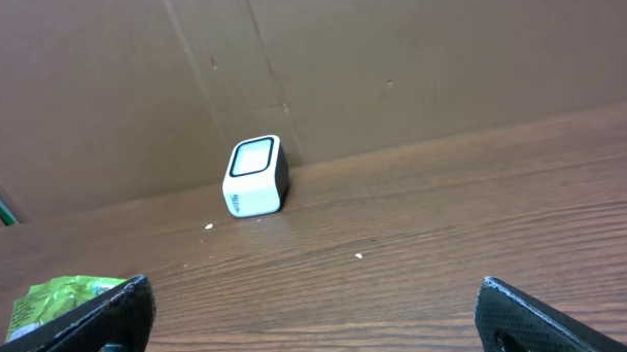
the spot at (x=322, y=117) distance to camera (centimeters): 62.1
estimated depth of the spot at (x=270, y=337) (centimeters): 31.8
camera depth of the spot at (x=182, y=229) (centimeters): 57.0
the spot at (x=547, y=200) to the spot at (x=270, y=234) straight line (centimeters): 34.7
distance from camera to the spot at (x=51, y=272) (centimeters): 56.4
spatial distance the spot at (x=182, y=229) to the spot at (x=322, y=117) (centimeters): 31.6
